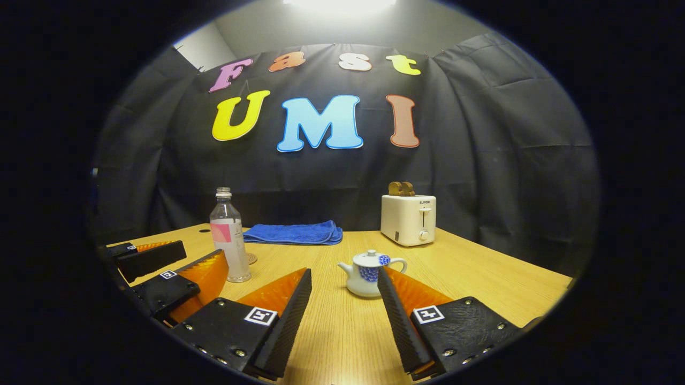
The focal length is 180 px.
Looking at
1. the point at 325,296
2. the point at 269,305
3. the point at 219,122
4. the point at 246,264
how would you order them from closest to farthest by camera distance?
1. the point at 269,305
2. the point at 325,296
3. the point at 246,264
4. the point at 219,122

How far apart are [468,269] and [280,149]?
0.76m

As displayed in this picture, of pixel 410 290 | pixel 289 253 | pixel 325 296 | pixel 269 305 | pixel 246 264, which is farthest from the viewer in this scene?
pixel 289 253

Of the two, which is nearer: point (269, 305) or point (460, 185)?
point (269, 305)

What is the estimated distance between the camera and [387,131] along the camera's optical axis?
670 millimetres

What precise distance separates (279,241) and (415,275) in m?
0.40

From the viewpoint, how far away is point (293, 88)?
0.65 m

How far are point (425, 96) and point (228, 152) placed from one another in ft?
3.38

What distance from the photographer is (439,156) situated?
2.226ft

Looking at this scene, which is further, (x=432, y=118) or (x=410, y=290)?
(x=432, y=118)

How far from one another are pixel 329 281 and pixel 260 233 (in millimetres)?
348

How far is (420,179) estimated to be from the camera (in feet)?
2.25

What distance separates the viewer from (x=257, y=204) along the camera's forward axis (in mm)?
654

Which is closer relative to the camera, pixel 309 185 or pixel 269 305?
pixel 269 305

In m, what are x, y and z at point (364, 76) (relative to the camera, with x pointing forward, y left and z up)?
(0.673, -0.109, 0.706)

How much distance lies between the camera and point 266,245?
473 millimetres

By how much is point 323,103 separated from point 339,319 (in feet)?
2.69

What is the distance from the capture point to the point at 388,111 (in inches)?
26.42

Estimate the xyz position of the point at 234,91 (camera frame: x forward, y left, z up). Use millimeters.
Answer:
(625, 602, 662)

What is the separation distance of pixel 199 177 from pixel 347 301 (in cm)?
82.0

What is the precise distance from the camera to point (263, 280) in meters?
0.26

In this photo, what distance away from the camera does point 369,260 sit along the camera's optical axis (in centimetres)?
22.7

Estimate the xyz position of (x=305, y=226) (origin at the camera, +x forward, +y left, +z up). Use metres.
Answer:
(0.632, 0.144, -0.131)
